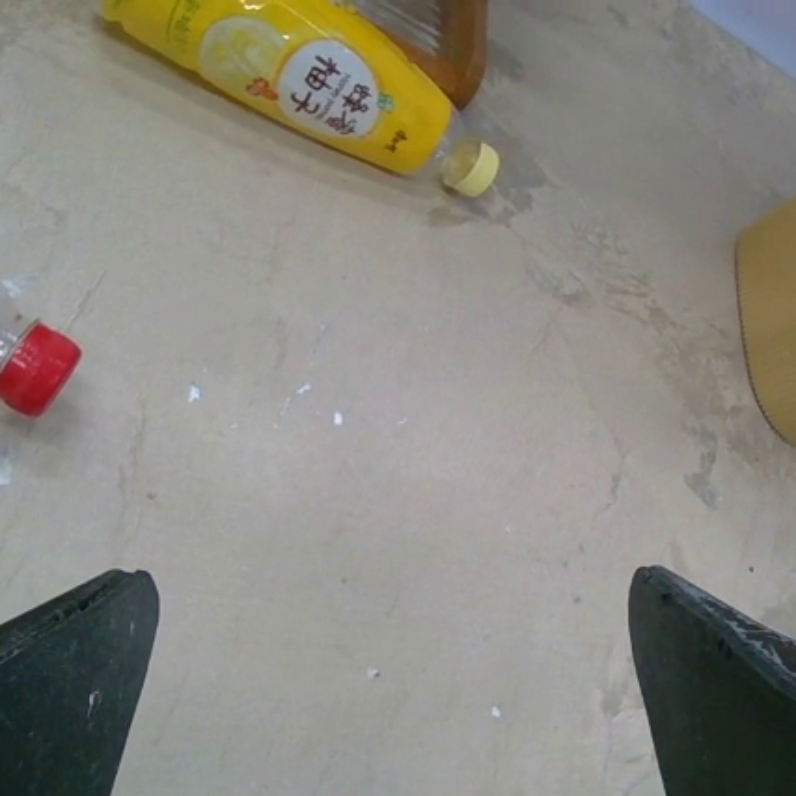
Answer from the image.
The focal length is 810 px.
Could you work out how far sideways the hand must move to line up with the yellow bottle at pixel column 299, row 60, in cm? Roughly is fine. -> 5 centimeters left.
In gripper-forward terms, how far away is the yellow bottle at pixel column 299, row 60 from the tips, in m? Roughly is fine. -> 0.30 meters.
